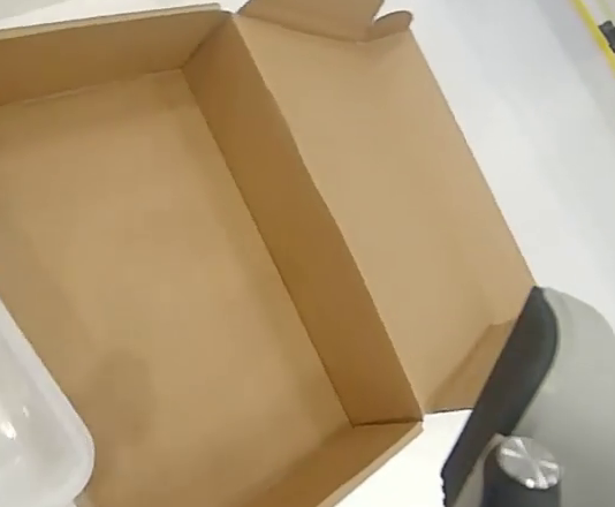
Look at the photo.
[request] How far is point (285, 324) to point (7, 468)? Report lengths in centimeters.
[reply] 21.4 centimetres.
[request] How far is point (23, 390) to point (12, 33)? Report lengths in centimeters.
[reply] 18.9 centimetres.
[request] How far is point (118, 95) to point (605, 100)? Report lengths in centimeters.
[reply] 265.4 centimetres.
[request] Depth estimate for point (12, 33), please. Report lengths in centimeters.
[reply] 27.7 centimetres.
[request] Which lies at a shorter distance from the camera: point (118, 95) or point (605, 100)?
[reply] Point (118, 95).
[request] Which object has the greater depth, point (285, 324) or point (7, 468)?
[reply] Point (285, 324).
